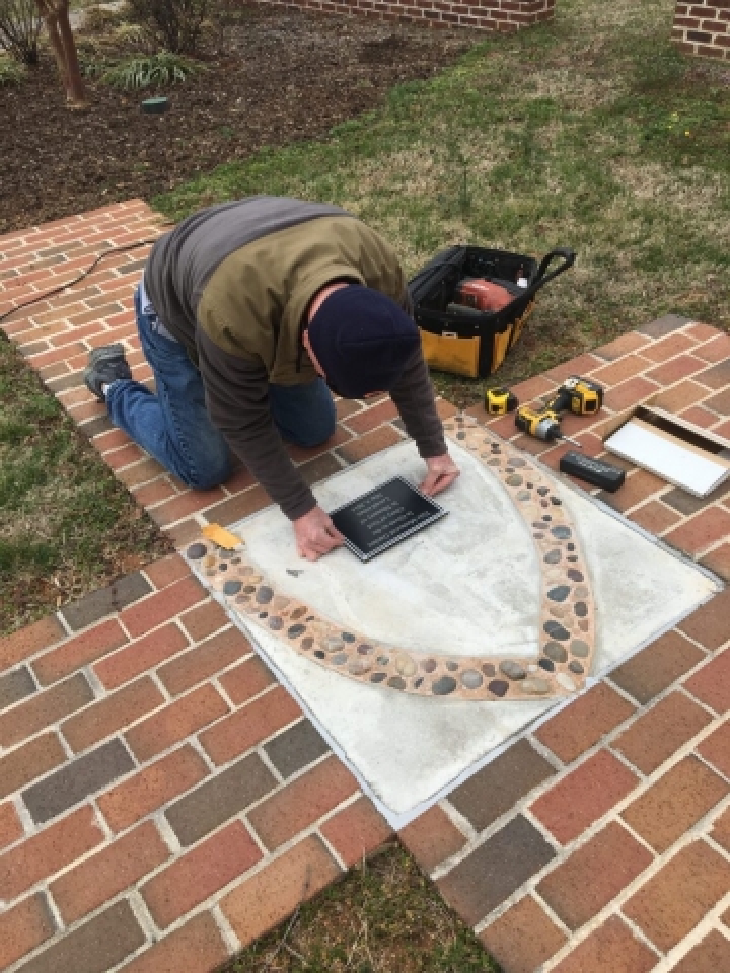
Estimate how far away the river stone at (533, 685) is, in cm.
210.5
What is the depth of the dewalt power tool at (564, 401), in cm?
298.4
